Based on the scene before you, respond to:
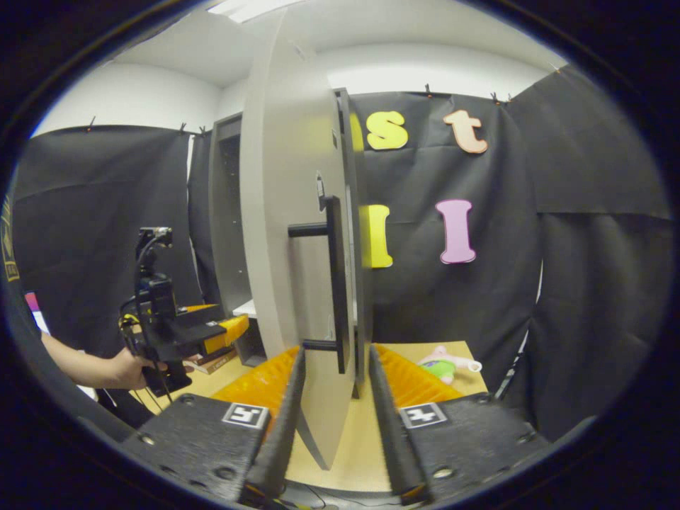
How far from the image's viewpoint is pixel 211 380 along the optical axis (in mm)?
551

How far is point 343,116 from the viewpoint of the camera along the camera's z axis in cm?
46.3

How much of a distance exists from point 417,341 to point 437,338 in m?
0.10

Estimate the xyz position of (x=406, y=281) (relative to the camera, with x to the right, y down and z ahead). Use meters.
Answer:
(0.312, 0.139, 1.017)

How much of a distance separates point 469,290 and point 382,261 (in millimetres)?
456

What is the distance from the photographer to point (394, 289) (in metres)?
1.04

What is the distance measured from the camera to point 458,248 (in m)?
0.94

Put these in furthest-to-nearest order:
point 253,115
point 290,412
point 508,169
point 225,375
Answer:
point 508,169 > point 225,375 > point 253,115 > point 290,412

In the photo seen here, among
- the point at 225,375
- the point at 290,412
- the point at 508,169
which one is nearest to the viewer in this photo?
the point at 290,412

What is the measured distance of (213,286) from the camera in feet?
3.27

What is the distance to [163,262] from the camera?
72.5cm

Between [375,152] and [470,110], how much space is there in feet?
2.19

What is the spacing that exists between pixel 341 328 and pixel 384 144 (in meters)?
1.11

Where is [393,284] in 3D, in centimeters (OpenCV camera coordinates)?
(25.1, 15.5, 103.6)

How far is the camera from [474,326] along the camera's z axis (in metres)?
0.95

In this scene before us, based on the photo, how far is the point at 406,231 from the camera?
1.01m

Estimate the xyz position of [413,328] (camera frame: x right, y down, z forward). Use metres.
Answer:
(0.363, 0.407, 1.026)

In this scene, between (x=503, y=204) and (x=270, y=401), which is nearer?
(x=270, y=401)

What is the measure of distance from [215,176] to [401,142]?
88.3cm

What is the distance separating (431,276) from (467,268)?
0.18 m

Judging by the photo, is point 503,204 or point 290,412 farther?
point 503,204

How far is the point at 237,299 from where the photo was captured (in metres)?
0.59

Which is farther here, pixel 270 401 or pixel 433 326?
pixel 433 326
